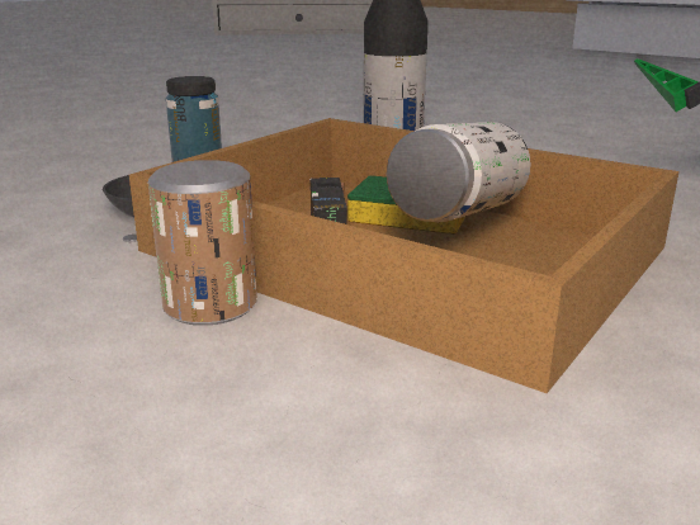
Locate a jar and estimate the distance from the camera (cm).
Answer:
(457, 170), 55.6 cm

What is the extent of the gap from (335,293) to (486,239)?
216mm

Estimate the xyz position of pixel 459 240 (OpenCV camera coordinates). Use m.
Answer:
(0.106, -0.022, 0.674)

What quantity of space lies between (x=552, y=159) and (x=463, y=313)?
296 millimetres

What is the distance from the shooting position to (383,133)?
0.798 metres

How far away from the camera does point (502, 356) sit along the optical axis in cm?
45.3

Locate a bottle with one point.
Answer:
(396, 38)

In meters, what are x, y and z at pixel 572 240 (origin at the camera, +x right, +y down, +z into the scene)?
(0.215, -0.022, 0.675)

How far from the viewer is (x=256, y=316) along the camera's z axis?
537 millimetres

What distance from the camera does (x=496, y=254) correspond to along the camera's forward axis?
0.643 m

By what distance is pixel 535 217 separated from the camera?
72.2 cm

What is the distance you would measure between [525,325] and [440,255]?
0.228 ft

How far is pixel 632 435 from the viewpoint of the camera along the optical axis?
1.327 feet

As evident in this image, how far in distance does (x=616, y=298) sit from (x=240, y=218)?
297 mm

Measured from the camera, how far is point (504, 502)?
1.163 feet

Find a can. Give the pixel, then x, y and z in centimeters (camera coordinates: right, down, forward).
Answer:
[204,241], at (-10.3, -1.5, 49.2)

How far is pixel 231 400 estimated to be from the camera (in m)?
0.435
